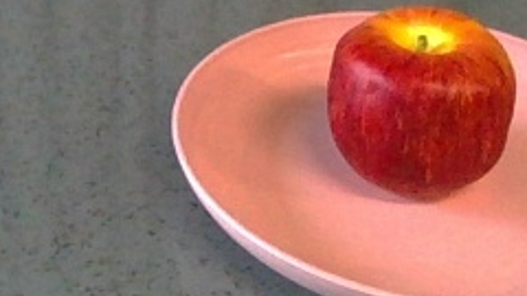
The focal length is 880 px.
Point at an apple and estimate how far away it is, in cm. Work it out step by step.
Position in the image: (424, 101)
Edges: (421, 7), (421, 198)
Span in the image = 198 - 7 = 191 px
Physical span ~ 7.4 cm
Depth = focal length * physical span / span in the image = 880 * 7.4 / 191 = 34.1 cm
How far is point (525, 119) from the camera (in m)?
0.39
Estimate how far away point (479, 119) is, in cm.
31.3
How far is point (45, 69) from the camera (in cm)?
43.9
